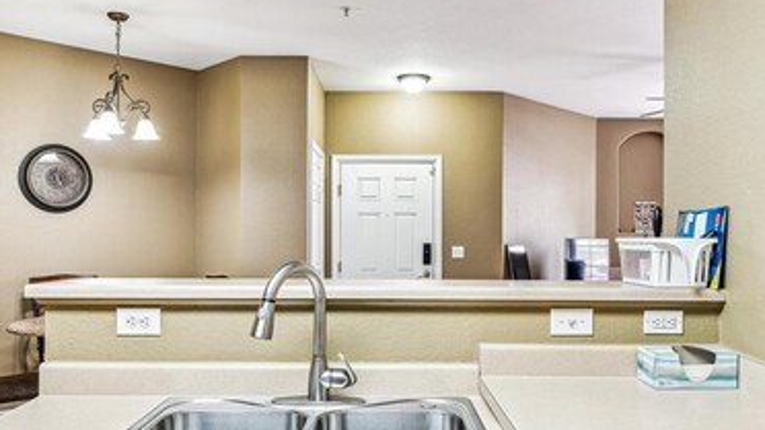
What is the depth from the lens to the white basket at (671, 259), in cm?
185.4
